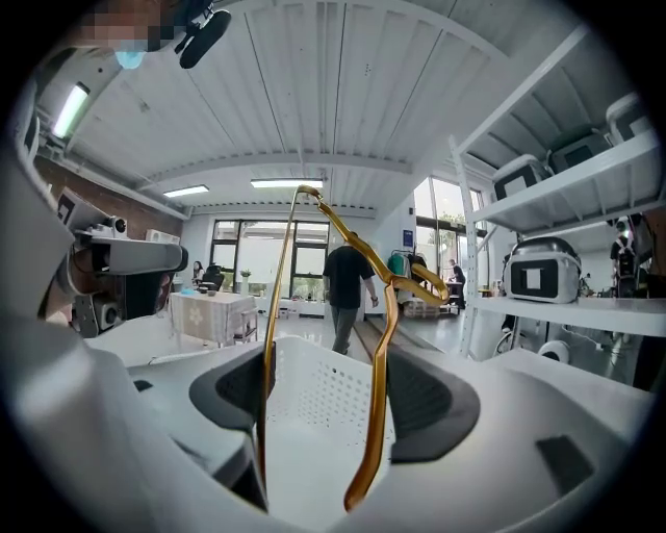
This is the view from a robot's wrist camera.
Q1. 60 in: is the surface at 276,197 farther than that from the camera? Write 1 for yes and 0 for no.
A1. 1

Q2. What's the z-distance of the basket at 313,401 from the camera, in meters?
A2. 0.252 m

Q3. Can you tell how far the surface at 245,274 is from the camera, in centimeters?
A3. 175.5 cm

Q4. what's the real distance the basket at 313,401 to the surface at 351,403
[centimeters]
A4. 9.0 cm

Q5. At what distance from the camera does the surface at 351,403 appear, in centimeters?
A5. 20.8 cm

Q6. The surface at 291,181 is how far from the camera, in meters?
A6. 2.125 m

